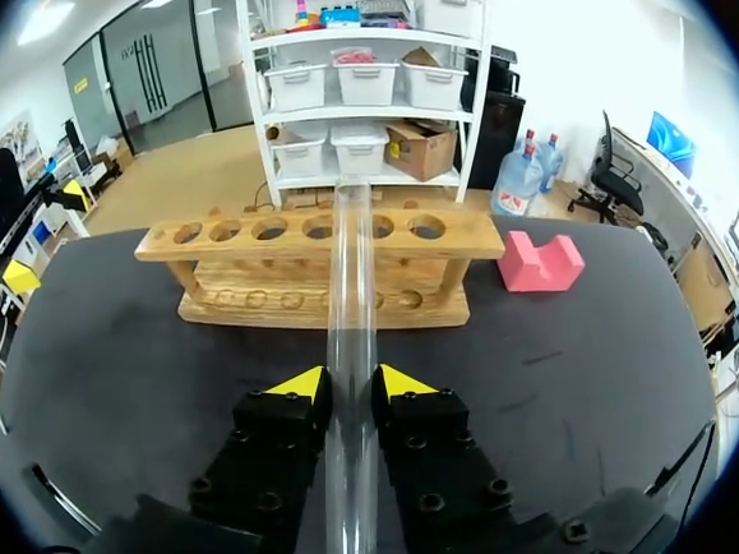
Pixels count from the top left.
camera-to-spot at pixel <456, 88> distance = 40 in
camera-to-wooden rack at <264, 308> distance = 8 in
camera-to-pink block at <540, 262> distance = 9 in
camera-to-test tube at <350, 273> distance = 5 in
